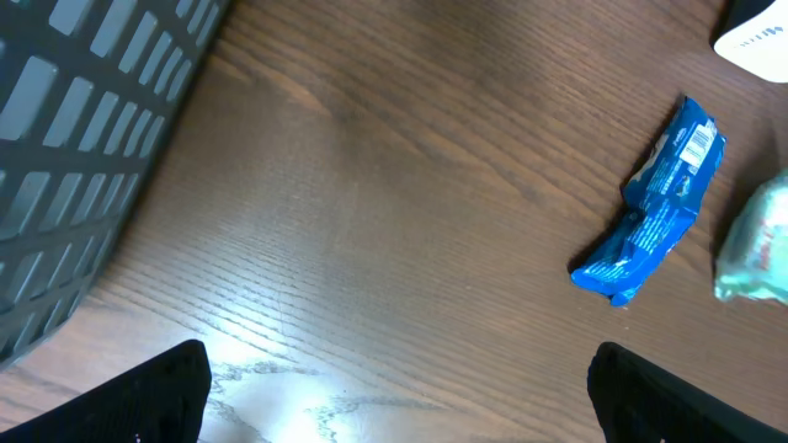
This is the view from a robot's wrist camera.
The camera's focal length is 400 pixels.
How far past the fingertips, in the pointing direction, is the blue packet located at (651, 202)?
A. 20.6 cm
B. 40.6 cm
A
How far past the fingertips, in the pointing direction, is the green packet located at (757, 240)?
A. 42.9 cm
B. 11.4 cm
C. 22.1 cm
C
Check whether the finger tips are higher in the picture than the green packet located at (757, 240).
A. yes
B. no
B
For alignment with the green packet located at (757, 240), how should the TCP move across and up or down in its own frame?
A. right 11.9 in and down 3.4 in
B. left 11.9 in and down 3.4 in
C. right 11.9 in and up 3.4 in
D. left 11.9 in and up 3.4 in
A
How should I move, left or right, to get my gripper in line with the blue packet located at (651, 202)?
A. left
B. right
B
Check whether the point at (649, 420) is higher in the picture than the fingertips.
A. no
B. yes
A
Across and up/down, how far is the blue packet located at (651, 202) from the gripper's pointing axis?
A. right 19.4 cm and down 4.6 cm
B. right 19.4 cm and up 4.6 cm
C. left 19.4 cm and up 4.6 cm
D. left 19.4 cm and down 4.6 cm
A
